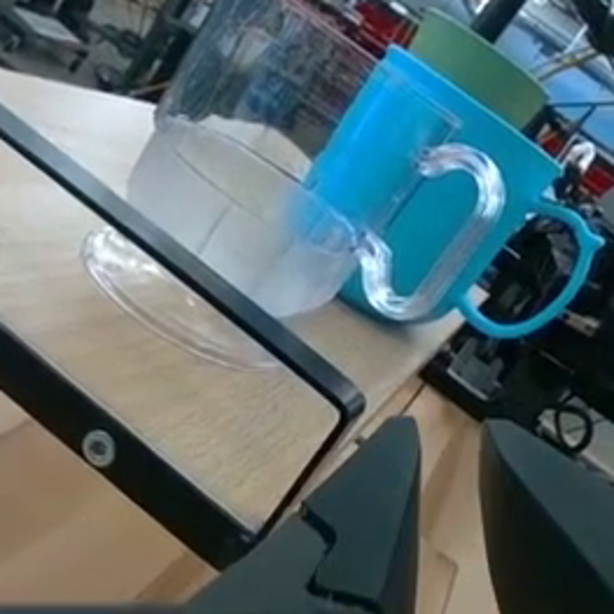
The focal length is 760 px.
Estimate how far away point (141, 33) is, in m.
4.623
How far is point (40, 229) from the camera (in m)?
0.187
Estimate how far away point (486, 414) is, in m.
0.775
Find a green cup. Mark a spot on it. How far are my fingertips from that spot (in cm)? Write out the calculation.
Where the fingertips would meet: pixel (452, 451), depth ≈ 11.0 cm
Green cup: pixel (447, 45), depth ≈ 39.2 cm
Ahead = object depth − fingertip depth = 39.2 − 11.0 = 28.2 cm
Right of the fingertips ≈ 2.3 cm
Down from the fingertips ≈ -16.1 cm
Total distance = √(ahead² + right² + down²) = √(28.2² + 2.3² + (-16.1)²) = 32.6 cm
